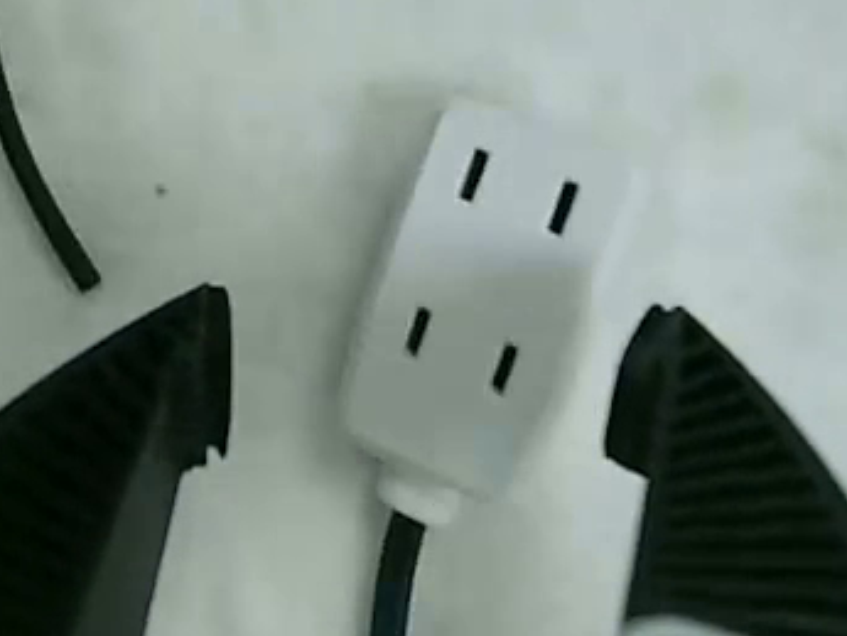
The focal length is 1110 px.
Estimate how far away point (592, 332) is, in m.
0.162
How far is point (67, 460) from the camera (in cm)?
10.2
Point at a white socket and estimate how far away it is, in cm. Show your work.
Pixel: (487, 313)
Endpoints: (403, 510), (550, 125)
Apparent size = √((550 − 403)² + (510 − 125)²) = 412 px
Actual size ≈ 5.8 cm
Depth = focal length × actual size ÷ apparent size = 1110 × 5.8 ÷ 412 = 15.6 cm
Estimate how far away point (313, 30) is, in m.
0.179
